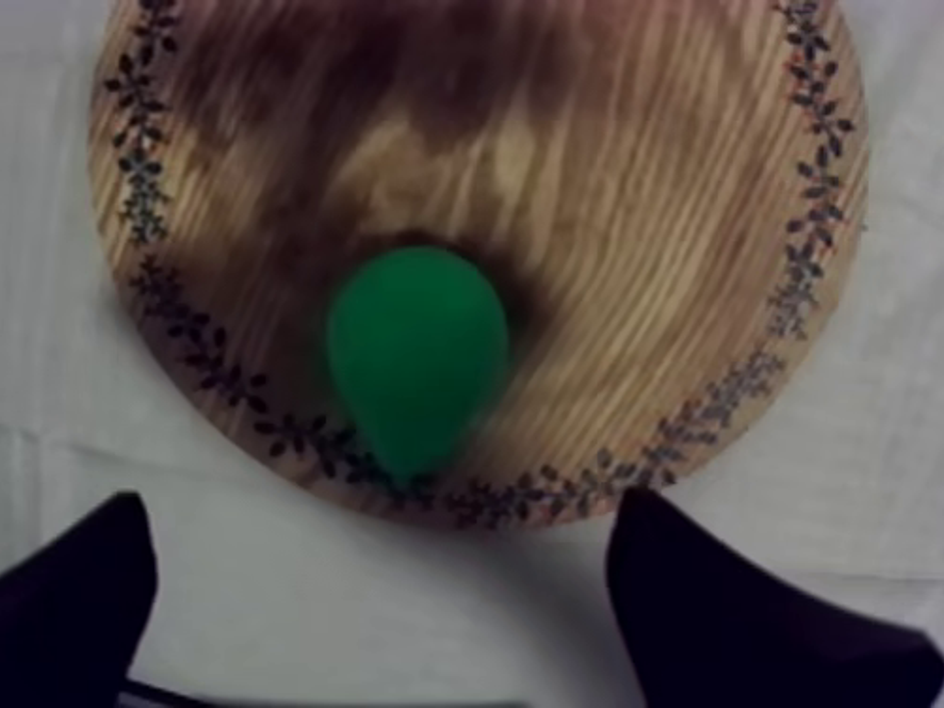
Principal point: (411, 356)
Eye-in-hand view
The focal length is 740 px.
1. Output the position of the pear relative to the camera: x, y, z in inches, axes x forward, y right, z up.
(9.1, 0.1, 0.0)
